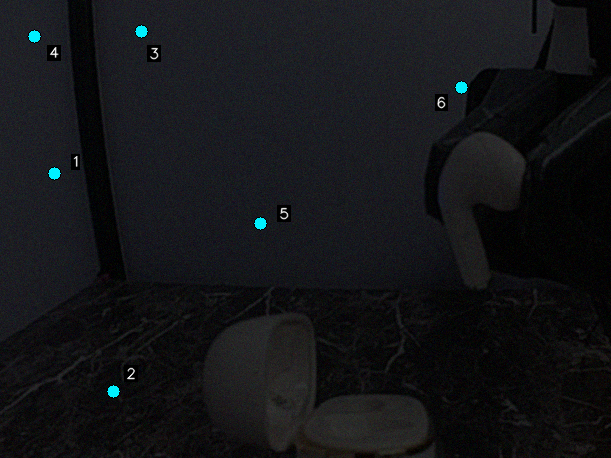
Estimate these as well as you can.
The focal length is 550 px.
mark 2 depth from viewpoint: 51.2 cm
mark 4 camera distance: 72.5 cm
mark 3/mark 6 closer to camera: mark 6
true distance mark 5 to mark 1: 32.9 cm
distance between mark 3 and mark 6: 48.6 cm
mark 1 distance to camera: 78.6 cm
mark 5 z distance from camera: 81.9 cm
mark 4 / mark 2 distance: 53.4 cm
